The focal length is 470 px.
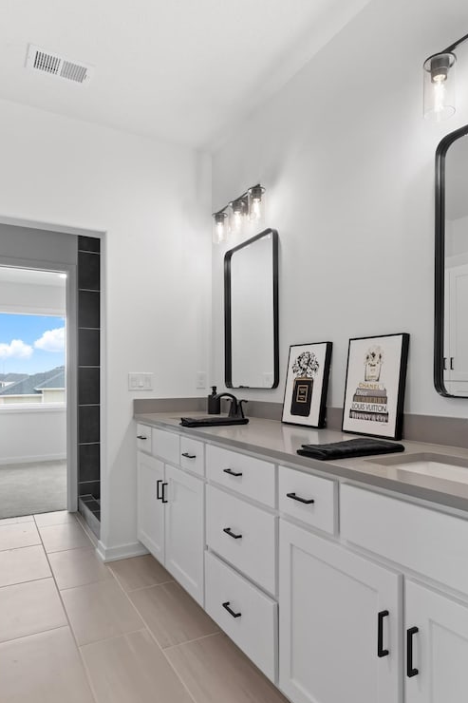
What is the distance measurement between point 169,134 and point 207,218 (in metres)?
0.57

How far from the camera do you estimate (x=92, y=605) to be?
229cm

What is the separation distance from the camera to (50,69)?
2.55 meters

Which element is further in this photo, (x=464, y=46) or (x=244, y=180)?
(x=244, y=180)

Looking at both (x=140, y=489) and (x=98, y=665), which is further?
(x=140, y=489)

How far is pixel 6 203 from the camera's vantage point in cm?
276

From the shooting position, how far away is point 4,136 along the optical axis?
279 centimetres

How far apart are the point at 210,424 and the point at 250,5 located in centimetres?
184

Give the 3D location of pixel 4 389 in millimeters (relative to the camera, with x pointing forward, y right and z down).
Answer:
(6641, -3167, 530)

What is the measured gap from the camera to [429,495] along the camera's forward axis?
3.17 ft

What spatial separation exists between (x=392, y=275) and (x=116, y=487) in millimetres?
2117

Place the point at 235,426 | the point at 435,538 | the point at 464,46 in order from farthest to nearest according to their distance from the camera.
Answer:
the point at 235,426 → the point at 464,46 → the point at 435,538

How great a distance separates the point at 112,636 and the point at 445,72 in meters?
2.50

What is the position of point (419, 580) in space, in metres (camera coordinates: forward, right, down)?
(1.00, 0.41, 0.50)

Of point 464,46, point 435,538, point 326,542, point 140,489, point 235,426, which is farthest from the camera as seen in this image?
point 140,489

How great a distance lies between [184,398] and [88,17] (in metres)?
2.07

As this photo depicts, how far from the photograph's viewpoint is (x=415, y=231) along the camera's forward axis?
1.76 metres

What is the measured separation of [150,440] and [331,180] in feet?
5.56

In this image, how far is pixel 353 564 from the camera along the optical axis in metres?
1.18

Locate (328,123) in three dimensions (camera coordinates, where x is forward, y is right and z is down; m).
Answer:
(2.26, 0.44, -1.05)

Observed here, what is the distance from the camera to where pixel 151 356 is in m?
3.13

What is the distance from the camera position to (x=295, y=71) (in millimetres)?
2516

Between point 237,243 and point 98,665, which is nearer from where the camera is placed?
point 98,665
